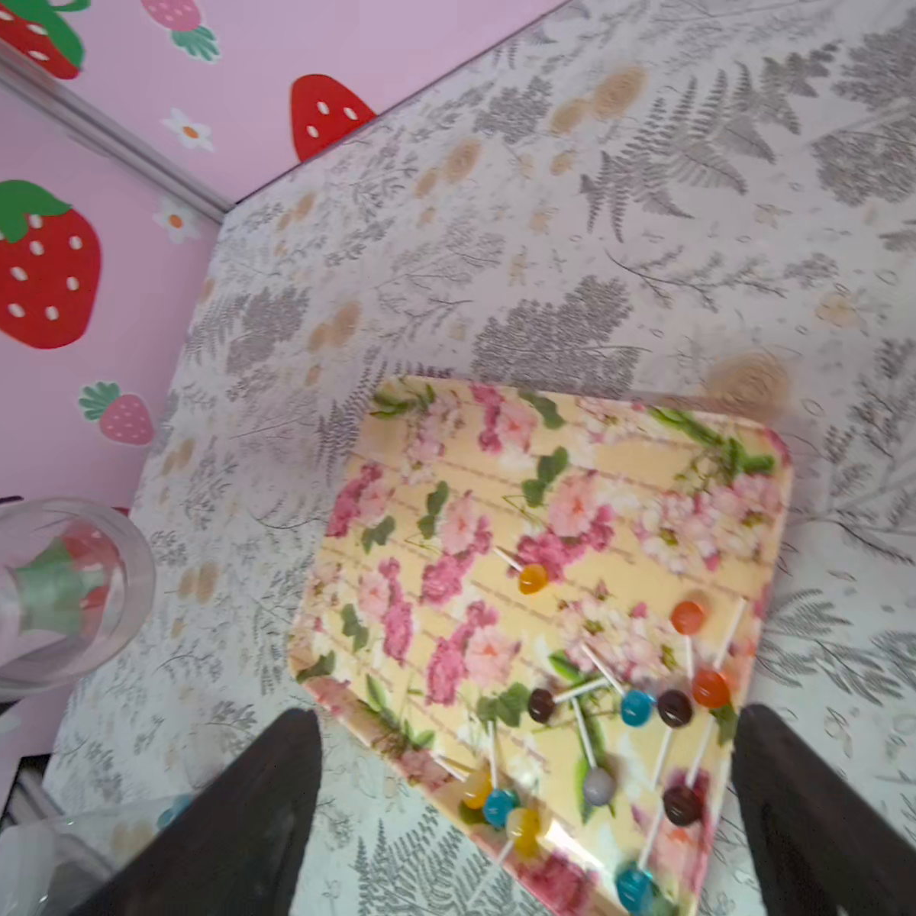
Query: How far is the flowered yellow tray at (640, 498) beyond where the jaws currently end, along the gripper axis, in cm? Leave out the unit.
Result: 16.5
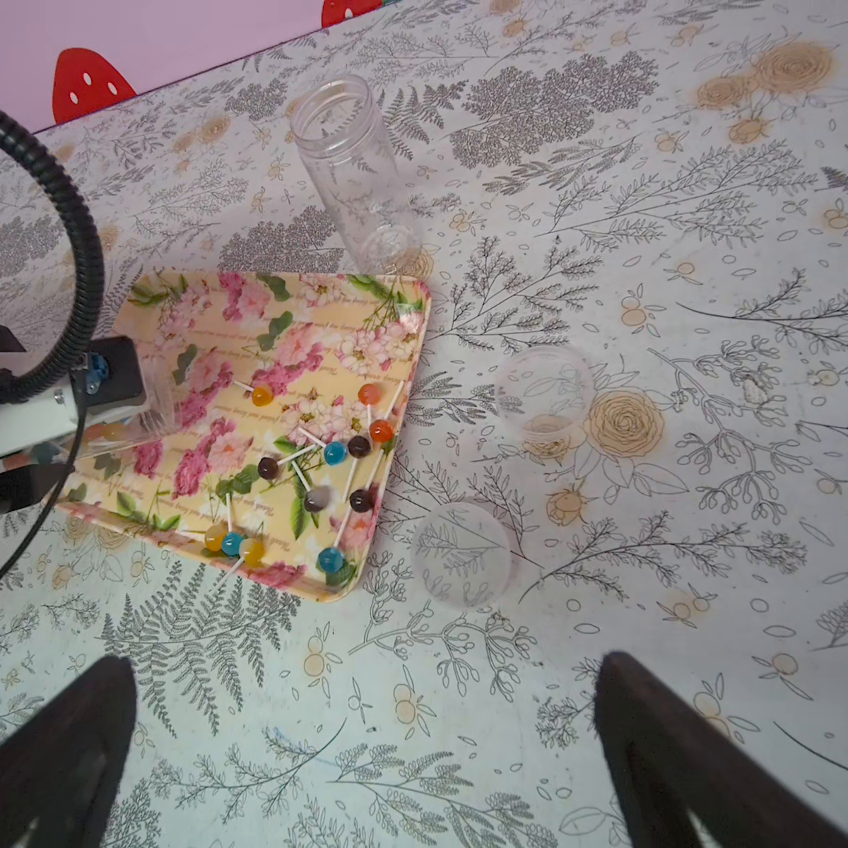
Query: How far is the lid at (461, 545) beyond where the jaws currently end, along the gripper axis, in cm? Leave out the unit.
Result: 15.4
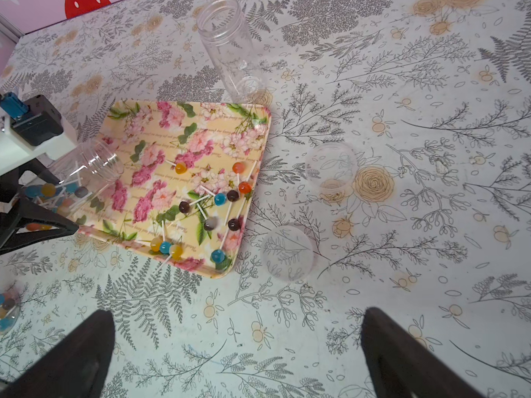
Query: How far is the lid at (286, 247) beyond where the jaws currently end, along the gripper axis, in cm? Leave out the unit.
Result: 15.9
